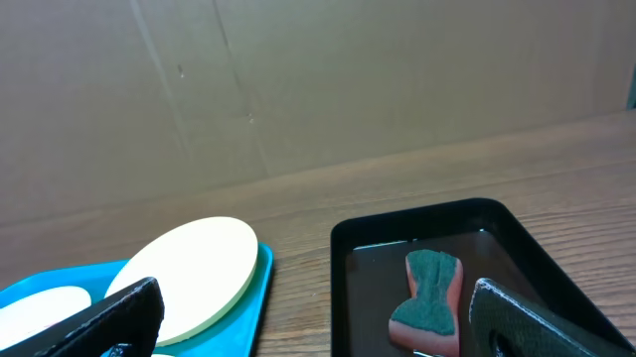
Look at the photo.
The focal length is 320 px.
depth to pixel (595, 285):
28 cm
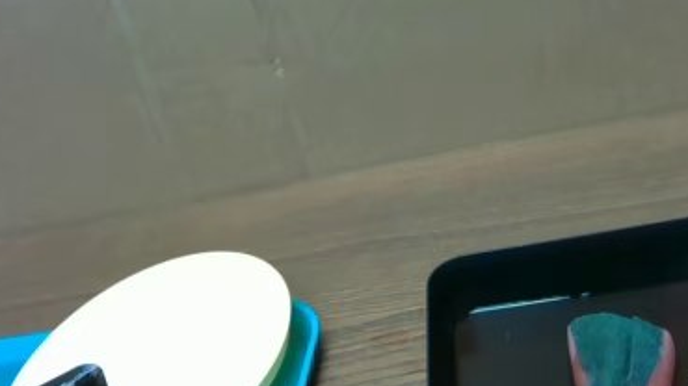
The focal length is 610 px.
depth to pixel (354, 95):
62 cm
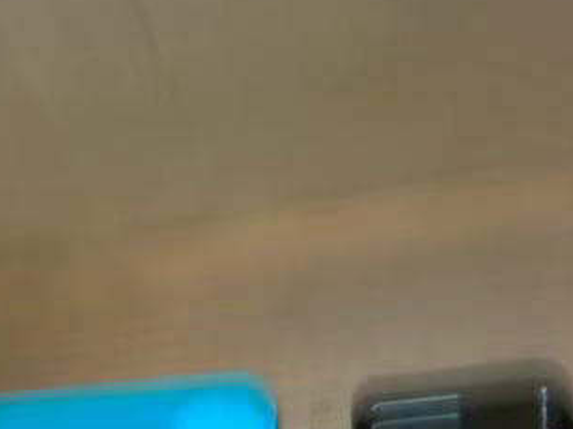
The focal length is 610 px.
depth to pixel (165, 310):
74 cm
